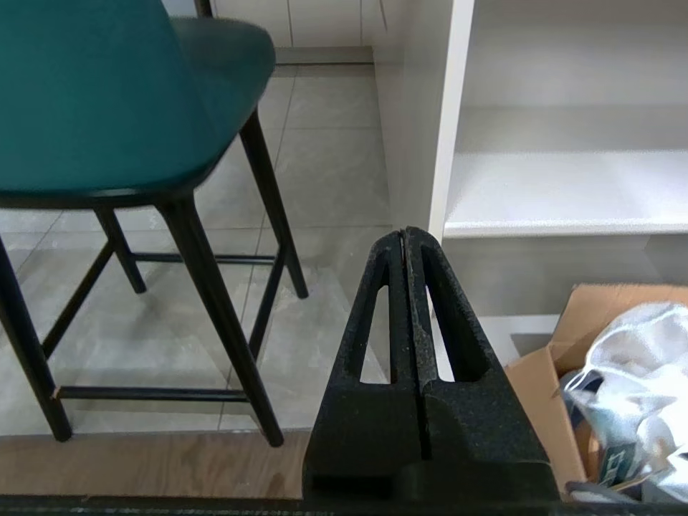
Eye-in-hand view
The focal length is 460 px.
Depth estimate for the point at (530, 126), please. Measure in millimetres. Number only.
748
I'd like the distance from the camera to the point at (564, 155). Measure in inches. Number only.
26.6
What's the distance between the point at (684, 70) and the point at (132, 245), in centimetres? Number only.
133.5
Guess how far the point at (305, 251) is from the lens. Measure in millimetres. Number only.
1262
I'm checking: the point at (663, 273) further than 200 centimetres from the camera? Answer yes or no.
no
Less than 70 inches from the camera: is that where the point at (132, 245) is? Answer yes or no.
yes
